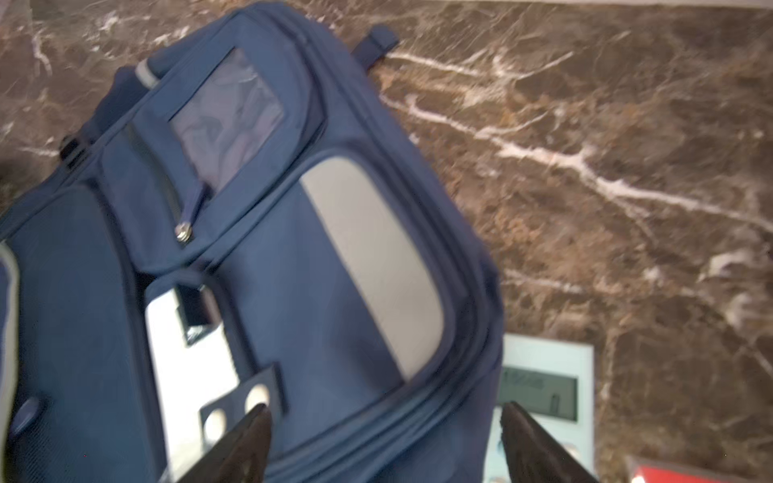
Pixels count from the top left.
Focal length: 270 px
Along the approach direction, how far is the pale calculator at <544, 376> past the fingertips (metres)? Around 0.044 m.
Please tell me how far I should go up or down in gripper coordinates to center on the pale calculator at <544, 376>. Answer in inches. Down by 1.9 in.
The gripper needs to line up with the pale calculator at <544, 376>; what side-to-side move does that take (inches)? Right by 3.7 in.
